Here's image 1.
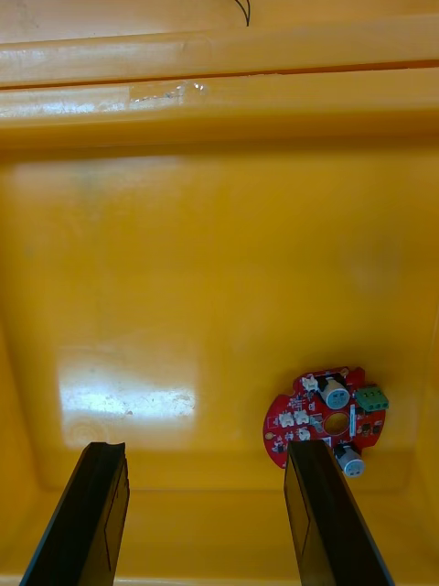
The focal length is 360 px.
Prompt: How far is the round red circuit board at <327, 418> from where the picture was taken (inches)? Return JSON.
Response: {"answer_in": 9.9}

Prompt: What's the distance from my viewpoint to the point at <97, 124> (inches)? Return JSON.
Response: {"answer_in": 6.0}

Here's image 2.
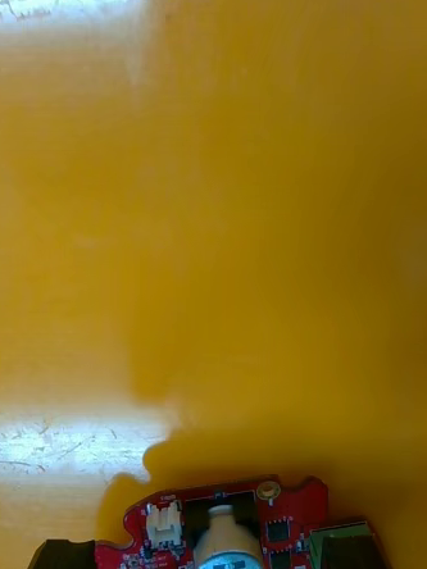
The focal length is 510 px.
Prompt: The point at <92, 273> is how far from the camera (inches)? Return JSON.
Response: {"answer_in": 4.5}

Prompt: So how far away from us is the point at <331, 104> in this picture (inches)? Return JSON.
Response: {"answer_in": 3.8}

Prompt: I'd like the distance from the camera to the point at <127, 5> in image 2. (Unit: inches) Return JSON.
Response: {"answer_in": 3.7}

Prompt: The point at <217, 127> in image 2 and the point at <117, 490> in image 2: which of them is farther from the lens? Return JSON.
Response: {"answer": "point at <117, 490> in image 2"}

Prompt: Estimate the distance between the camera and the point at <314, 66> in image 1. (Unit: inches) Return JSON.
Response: {"answer_in": 5.4}

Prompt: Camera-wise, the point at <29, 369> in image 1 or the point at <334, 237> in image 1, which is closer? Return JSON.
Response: {"answer": "point at <334, 237> in image 1"}

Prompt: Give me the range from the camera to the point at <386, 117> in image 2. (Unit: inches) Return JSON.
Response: {"answer_in": 3.8}

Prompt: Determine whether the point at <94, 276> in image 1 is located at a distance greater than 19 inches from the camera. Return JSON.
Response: {"answer": false}

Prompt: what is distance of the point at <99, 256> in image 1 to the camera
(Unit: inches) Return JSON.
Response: {"answer_in": 9.2}

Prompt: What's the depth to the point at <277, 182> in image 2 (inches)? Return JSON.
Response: {"answer_in": 4.1}

